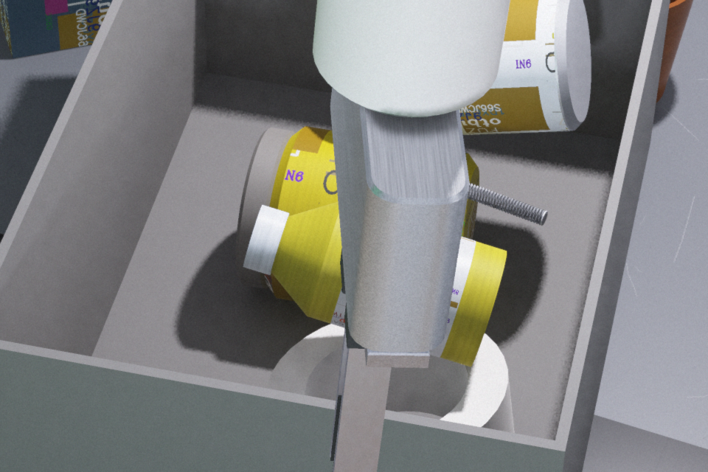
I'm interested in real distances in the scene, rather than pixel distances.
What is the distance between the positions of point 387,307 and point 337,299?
0.437m

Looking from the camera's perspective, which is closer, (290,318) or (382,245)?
(382,245)

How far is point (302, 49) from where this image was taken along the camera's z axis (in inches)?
55.27

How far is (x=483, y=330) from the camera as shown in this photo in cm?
113.1

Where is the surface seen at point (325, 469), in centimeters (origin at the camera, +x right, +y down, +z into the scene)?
(-1.2, 9.9, 106.0)

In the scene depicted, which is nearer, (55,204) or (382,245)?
(382,245)

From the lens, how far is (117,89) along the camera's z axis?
1.235 meters

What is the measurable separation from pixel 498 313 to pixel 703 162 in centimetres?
16.9

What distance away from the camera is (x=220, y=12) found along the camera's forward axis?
1.399 meters

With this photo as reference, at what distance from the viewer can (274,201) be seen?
4.092 feet

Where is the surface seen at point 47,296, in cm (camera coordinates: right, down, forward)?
(-14.3, 2.8, 117.1)

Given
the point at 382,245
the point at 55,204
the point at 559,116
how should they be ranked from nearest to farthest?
the point at 382,245 < the point at 55,204 < the point at 559,116

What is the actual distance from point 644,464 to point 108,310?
28.7 centimetres

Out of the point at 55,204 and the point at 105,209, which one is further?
the point at 105,209

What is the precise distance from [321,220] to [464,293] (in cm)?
7.3

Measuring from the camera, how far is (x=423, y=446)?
103.5cm

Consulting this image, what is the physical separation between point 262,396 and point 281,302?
10.66 inches

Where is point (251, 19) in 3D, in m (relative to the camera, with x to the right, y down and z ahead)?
(-0.057, -0.121, 1.397)

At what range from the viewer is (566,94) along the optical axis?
1.224 meters

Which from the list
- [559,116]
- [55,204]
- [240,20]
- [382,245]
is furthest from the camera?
[240,20]

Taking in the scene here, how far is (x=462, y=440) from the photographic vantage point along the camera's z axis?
102.7 cm

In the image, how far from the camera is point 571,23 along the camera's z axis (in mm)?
1234

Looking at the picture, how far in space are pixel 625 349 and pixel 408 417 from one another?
28.6cm
